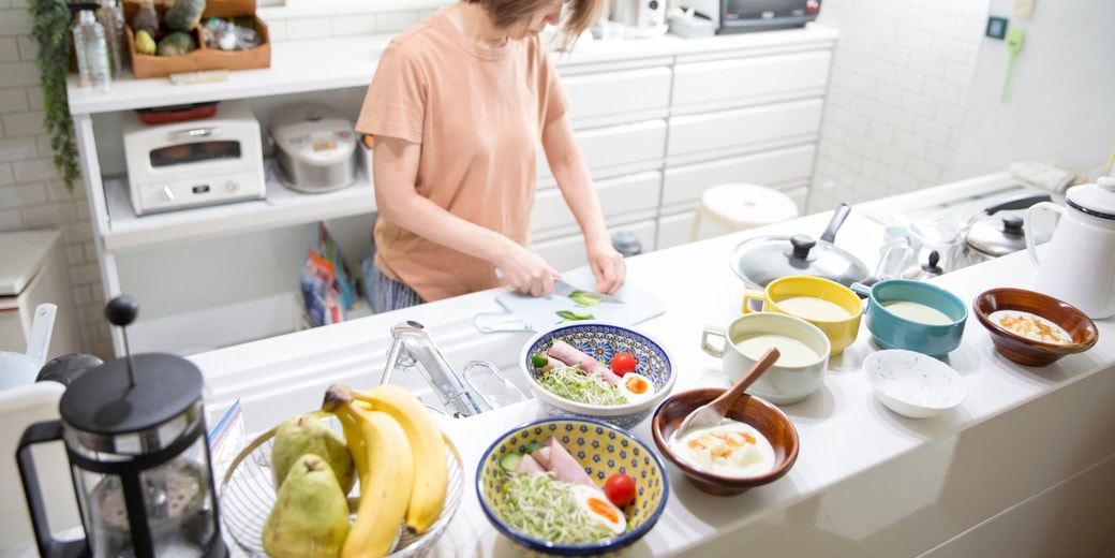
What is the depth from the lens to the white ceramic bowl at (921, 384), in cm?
131.6
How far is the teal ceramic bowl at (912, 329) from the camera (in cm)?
142.2
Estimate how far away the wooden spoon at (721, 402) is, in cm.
115.2
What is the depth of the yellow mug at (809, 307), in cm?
146.5
